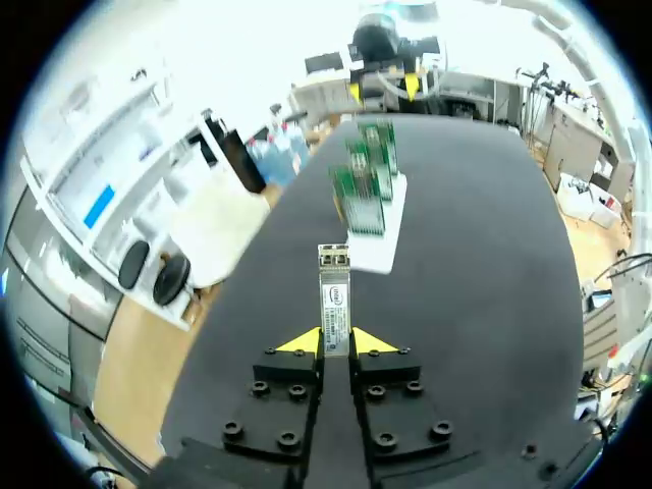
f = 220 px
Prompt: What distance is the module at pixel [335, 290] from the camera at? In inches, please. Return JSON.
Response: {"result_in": 4.0}

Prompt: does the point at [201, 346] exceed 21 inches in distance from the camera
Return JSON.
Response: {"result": false}

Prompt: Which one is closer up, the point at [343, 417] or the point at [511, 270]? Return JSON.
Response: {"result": "point at [343, 417]"}

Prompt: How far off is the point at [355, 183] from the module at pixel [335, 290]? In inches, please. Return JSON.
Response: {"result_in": 7.2}

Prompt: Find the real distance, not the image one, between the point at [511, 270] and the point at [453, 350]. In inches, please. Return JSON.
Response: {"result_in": 6.4}

